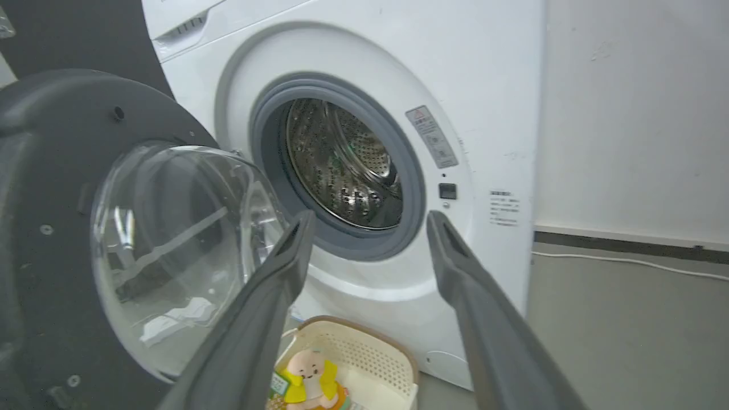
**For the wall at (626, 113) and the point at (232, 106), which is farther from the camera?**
The wall at (626, 113)

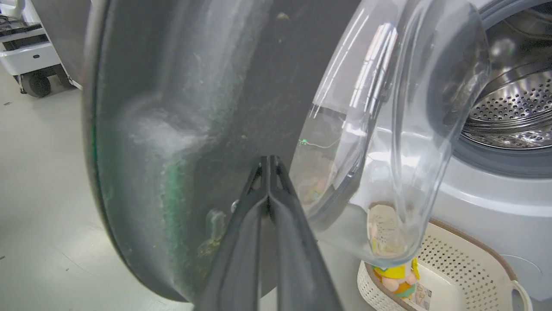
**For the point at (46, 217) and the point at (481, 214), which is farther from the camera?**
The point at (46, 217)

